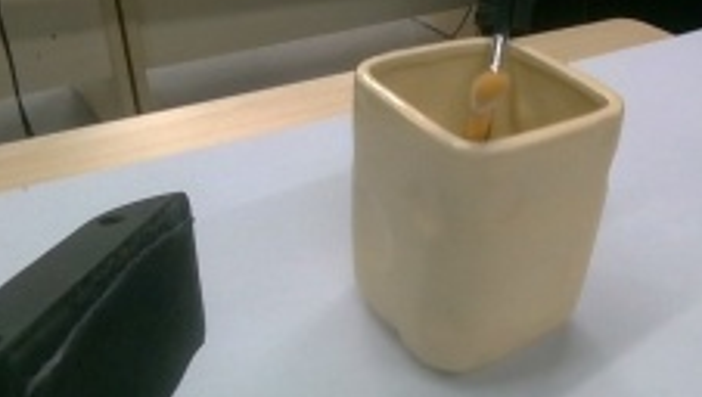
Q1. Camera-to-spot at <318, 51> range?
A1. About 1.99 m.

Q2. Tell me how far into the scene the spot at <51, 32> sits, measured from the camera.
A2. The spot at <51, 32> sits about 1.37 m away.

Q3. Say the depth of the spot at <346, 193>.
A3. 0.38 m from the camera.

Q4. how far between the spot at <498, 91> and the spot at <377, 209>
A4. I'd say 0.09 m.

